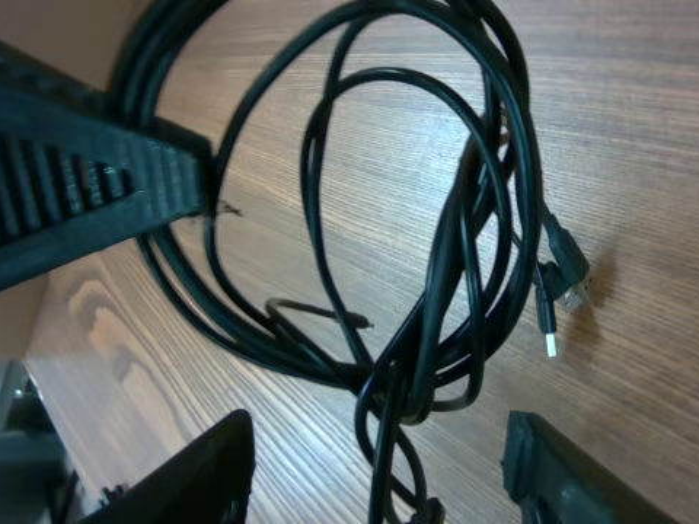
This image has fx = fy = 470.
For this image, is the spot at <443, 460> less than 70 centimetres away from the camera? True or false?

true

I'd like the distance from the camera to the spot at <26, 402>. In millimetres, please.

2204 millimetres

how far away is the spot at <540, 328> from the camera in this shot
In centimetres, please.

23.3 centimetres

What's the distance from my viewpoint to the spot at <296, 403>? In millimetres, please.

367 millimetres

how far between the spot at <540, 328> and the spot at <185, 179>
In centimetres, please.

18.8 centimetres

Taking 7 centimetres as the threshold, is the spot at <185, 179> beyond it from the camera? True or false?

true

